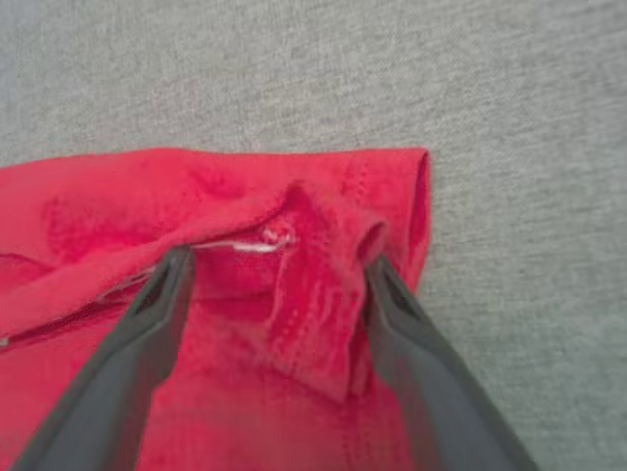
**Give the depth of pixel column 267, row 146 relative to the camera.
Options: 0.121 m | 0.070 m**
0.121 m

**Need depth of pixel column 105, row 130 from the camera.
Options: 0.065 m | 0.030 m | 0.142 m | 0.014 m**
0.142 m

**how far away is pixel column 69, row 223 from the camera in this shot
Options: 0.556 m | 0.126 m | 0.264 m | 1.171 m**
0.126 m

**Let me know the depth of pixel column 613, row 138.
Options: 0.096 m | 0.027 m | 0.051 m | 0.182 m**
0.096 m

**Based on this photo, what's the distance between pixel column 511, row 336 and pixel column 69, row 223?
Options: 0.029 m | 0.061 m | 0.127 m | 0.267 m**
0.127 m

